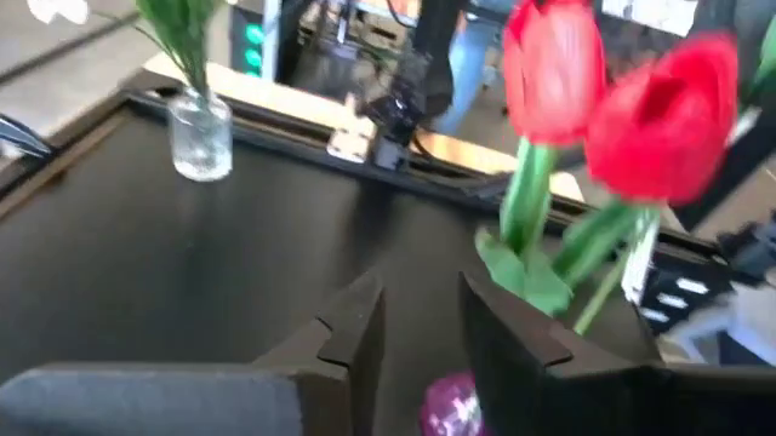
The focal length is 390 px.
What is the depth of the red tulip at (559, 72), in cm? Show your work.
Actual span ≈ 3.2 cm
Edge pixels: (505, 72), (604, 72)
Span in the image = 604 - 505 = 99 px
Distance = focal length * actual span / span in the image = 390 * 3.2 / 99 = 12.6 cm
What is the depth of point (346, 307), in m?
0.079
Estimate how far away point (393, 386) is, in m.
0.359
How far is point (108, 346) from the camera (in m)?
0.317
